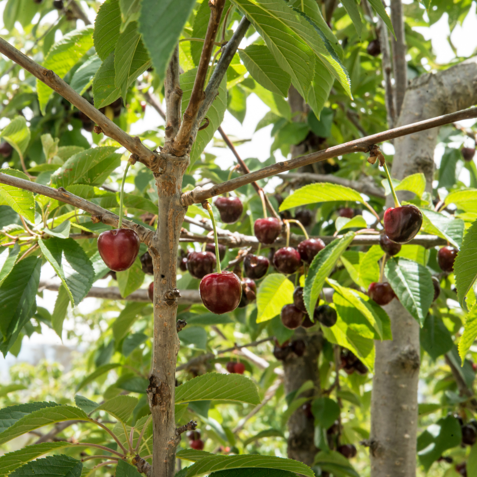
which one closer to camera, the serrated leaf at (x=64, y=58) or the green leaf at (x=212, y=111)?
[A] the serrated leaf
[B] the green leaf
B

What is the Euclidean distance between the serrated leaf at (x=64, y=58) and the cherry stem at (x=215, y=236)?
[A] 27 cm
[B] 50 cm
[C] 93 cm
A

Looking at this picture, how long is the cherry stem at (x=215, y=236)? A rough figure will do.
4 cm

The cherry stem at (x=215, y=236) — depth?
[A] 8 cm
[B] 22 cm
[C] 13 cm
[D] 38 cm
D

